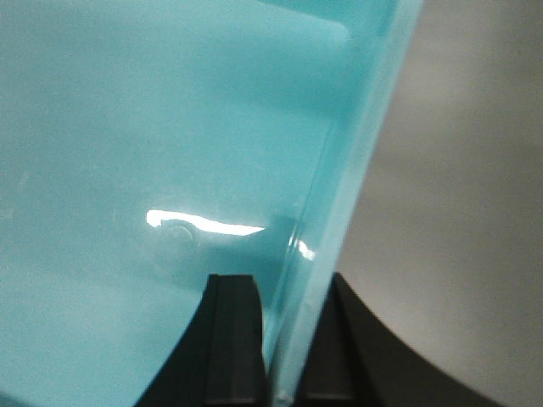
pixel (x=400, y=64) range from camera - 250 mm
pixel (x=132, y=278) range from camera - 181 mm
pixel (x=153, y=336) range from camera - 185 mm
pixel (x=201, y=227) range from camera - 182 mm
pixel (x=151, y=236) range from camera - 182 mm
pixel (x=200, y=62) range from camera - 198 mm
